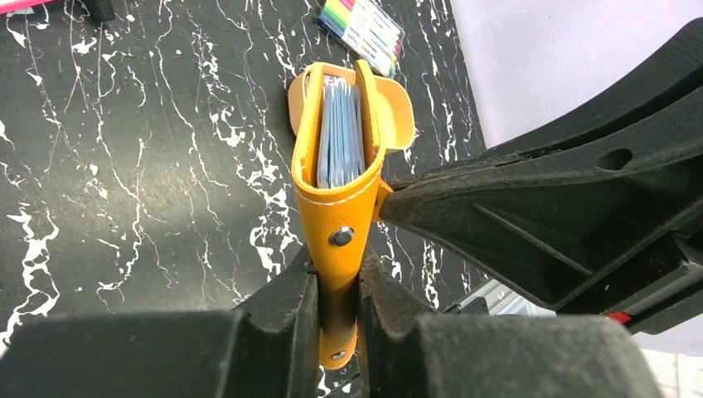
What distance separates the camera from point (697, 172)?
4.04 inches

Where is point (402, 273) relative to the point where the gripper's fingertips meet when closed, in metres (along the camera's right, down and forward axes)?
(0.088, 0.087, 0.383)

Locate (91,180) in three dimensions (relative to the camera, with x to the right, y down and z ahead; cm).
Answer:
(-21.9, -1.9, 30.7)

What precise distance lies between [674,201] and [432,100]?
0.560 metres

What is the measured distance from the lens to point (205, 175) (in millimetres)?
369

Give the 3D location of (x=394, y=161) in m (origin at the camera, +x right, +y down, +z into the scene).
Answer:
(0.075, -0.063, 0.551)

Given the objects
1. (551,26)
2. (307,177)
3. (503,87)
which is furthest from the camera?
(503,87)

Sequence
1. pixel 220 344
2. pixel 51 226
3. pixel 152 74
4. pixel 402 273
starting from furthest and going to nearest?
pixel 402 273 → pixel 152 74 → pixel 51 226 → pixel 220 344

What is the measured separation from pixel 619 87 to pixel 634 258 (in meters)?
0.058

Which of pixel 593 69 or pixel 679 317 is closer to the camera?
pixel 679 317

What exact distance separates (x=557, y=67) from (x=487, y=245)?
64.0 centimetres

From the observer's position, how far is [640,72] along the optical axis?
11.9 centimetres

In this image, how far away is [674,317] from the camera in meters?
0.119

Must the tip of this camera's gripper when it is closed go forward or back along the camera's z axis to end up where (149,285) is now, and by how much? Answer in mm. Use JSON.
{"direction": "forward", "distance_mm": 175}

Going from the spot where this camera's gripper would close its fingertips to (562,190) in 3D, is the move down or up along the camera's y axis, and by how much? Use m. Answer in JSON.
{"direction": "up", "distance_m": 0.022}

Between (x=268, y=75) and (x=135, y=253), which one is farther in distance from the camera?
(x=268, y=75)

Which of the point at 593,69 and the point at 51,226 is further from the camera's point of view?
the point at 593,69

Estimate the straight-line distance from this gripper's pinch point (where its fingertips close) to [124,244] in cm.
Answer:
25.7

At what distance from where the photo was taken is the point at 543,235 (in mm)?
132

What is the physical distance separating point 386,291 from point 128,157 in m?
0.323

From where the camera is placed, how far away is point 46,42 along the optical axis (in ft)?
0.981

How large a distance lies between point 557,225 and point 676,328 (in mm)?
698

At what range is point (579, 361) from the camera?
30 mm

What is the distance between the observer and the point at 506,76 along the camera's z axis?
0.704 meters

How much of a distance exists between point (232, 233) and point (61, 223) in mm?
145

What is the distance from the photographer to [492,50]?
2.331 feet

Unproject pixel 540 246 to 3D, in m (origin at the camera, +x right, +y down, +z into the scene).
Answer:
(0.073, 0.016, 0.132)
